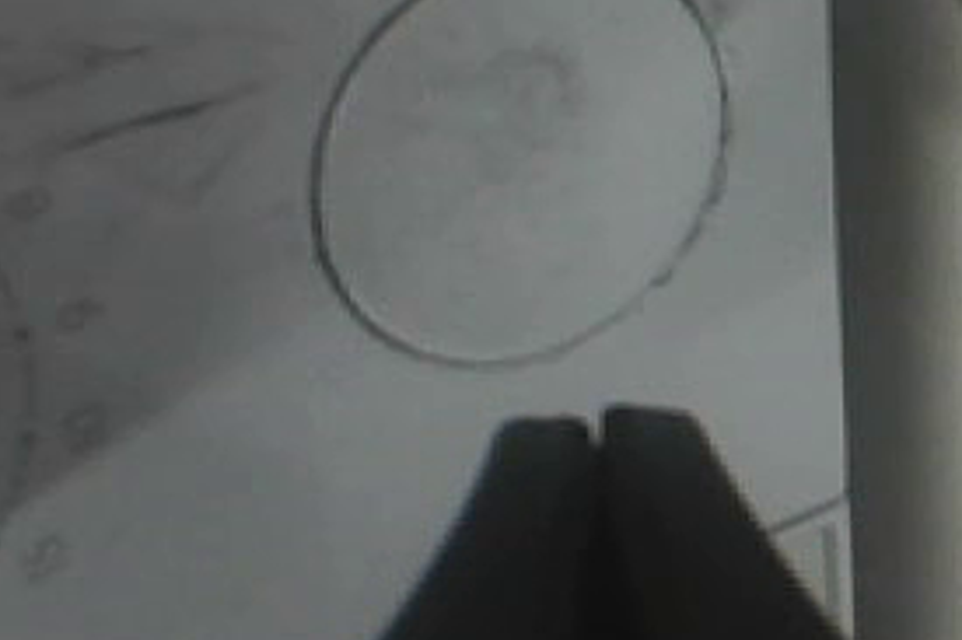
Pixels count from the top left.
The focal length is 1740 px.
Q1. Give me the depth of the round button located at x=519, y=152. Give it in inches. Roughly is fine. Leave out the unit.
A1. 5

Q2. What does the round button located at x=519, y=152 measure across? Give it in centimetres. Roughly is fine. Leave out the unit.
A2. 4

